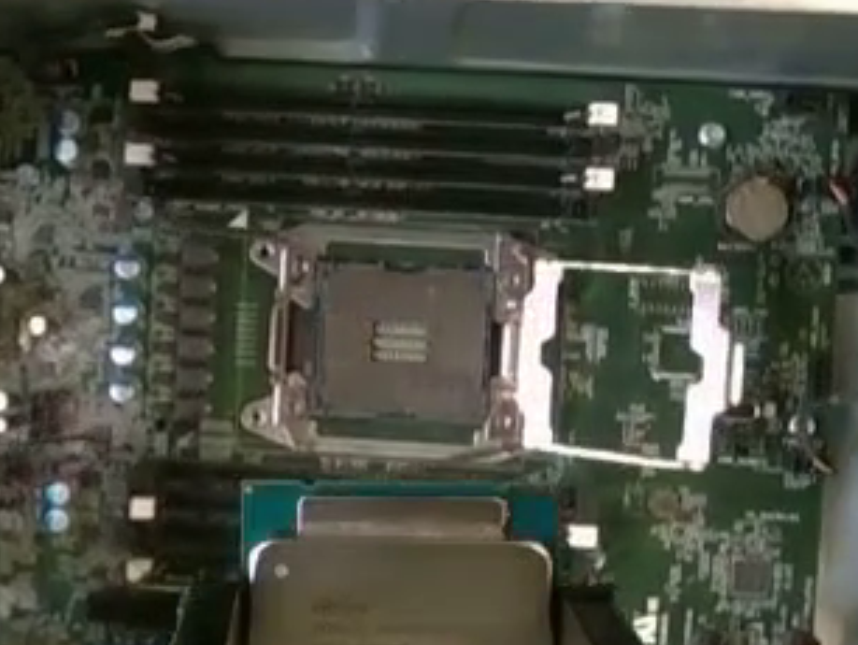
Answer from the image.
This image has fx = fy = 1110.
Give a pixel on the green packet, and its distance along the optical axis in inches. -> I can't see the green packet here.
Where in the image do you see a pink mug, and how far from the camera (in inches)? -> I don't see the pink mug anywhere in the frame.
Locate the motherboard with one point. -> (x=677, y=525)
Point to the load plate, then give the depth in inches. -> (x=637, y=371), 15 inches
